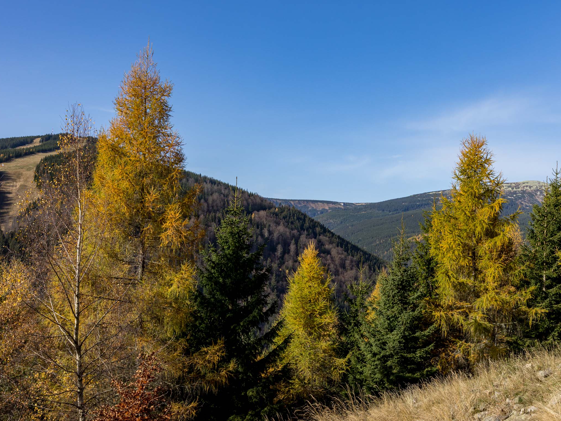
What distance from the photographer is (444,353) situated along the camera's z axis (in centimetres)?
1592

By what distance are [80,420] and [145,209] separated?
5.84 metres

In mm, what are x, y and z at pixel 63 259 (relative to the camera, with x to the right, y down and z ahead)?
(-4664, 1074, 7969)

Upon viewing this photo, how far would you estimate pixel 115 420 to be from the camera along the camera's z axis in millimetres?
7369

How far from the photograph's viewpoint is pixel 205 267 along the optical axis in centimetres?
1477

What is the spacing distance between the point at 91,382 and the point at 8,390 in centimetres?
278

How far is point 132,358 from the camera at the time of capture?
9.88 meters

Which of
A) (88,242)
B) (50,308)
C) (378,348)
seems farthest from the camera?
(378,348)

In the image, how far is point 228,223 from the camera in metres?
14.4

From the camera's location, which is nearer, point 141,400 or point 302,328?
point 141,400

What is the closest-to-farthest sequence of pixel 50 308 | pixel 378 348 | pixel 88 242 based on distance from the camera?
pixel 50 308
pixel 88 242
pixel 378 348

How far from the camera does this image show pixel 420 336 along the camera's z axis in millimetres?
15245

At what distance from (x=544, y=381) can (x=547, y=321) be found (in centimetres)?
1113

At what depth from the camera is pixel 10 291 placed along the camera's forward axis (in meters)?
12.9

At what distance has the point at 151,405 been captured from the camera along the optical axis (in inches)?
305

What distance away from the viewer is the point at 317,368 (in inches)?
753

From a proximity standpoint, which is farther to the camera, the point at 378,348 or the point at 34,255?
the point at 378,348

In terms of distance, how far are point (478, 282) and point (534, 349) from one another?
309cm

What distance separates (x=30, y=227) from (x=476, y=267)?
558 inches

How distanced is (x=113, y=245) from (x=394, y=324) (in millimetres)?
11590

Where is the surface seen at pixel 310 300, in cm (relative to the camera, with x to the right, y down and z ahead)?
(175, 517, 2036)

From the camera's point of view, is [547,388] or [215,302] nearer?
[547,388]

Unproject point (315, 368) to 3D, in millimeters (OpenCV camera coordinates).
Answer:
(1937, 8525, 19061)
